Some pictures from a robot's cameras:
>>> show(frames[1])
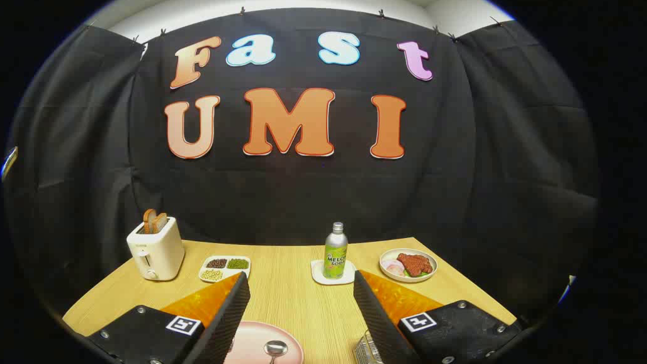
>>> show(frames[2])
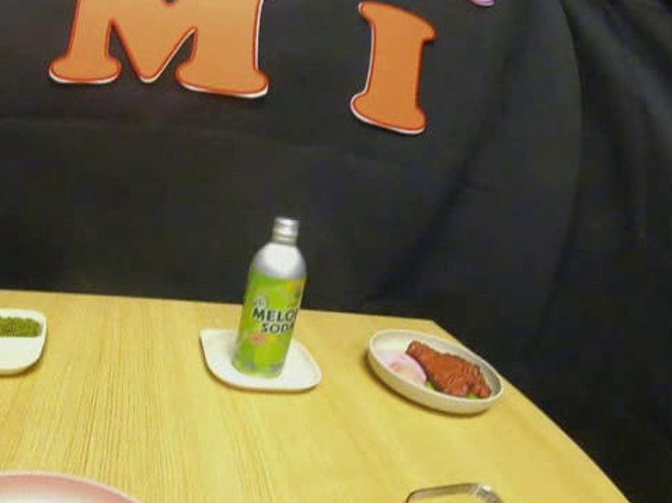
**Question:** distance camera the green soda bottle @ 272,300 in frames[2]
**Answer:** That's 18.8 in.

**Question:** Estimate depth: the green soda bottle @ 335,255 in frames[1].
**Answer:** Around 20.6 in.

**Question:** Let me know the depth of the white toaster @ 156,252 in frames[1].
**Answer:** The depth is 15.3 in.

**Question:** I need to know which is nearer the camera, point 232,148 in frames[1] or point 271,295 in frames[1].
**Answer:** That's point 271,295 in frames[1].

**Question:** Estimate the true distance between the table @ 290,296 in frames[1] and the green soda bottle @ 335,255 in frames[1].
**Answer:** Somewhere around 6.9 in.

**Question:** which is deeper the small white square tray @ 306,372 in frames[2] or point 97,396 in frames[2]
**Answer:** My answer is the small white square tray @ 306,372 in frames[2].

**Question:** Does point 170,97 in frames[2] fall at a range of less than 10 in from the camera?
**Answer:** No

